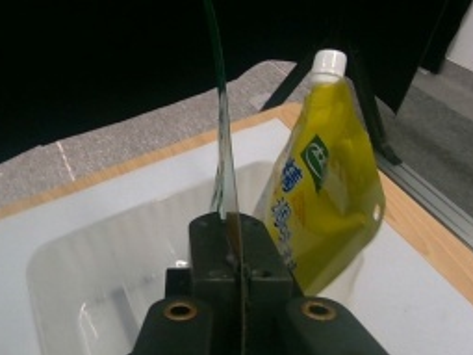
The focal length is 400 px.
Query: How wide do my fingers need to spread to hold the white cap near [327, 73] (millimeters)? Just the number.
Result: 19
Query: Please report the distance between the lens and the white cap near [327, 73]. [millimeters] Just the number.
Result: 249
